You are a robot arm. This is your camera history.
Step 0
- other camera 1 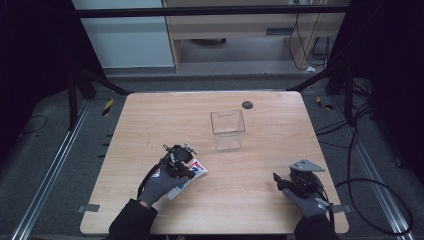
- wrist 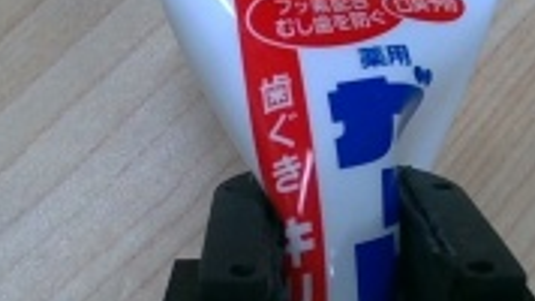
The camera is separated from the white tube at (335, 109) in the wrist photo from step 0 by 90 millimetres.
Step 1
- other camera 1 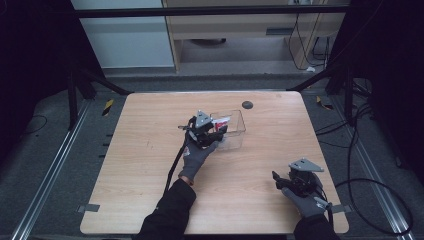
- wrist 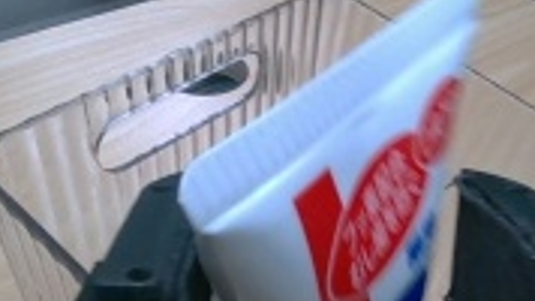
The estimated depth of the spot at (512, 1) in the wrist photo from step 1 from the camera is 452 millimetres.
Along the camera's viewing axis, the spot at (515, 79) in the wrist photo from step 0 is 137 millimetres out.
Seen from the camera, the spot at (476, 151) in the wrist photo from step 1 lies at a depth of 172 millimetres.
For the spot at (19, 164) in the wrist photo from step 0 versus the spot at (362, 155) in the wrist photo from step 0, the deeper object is the spot at (19, 164) in the wrist photo from step 0.
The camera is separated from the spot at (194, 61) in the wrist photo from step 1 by 174 millimetres.
